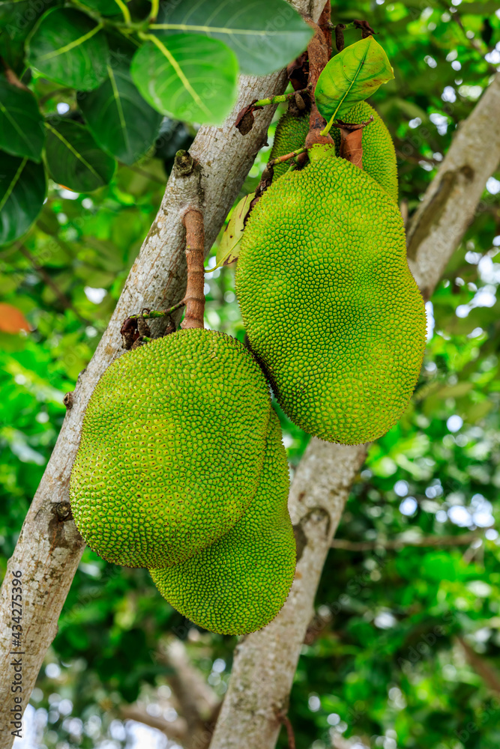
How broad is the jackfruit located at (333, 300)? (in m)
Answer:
0.212 m
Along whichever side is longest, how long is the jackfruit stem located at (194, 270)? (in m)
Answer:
0.145 m
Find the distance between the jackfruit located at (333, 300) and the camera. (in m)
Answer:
0.981 m
